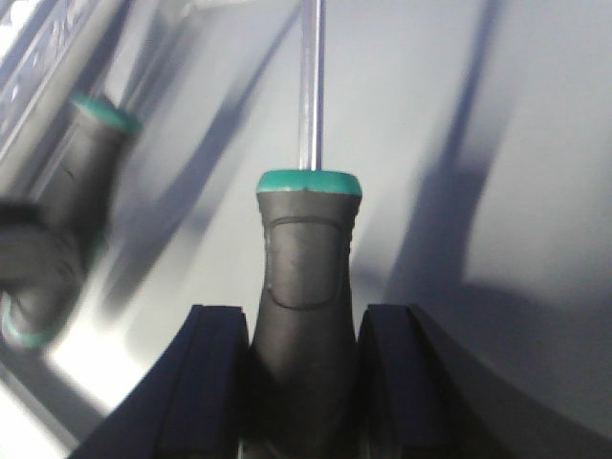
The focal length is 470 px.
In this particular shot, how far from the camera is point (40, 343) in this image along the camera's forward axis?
205 millimetres

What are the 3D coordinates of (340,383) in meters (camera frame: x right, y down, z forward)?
(0.007, 0.034, 0.095)

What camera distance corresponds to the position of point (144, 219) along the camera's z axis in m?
0.26

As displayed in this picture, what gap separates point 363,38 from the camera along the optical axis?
232 millimetres

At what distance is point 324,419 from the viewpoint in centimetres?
9.3

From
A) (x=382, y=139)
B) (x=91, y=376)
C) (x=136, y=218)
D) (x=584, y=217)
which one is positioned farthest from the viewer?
(x=136, y=218)

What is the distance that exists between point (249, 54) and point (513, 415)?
0.24 metres

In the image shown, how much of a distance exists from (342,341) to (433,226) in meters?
0.09

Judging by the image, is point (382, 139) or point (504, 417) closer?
point (504, 417)

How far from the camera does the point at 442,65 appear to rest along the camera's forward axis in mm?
198

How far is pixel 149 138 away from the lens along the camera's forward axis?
291 mm

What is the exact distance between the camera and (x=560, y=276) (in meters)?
0.14

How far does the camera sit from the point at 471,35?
19.6 centimetres

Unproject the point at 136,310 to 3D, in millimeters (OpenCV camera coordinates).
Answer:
(-84, 48, 234)

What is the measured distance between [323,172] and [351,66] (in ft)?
0.47

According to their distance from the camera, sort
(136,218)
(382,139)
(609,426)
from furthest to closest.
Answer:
(136,218)
(382,139)
(609,426)

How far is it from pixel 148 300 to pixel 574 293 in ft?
0.60

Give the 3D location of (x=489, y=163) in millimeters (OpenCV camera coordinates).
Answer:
(65, -18, 169)

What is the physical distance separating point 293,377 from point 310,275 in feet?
0.07

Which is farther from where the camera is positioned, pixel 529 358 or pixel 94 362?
pixel 94 362

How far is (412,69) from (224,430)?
17.3 cm

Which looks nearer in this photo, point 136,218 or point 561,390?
point 561,390

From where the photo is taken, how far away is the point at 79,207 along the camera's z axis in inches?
7.35
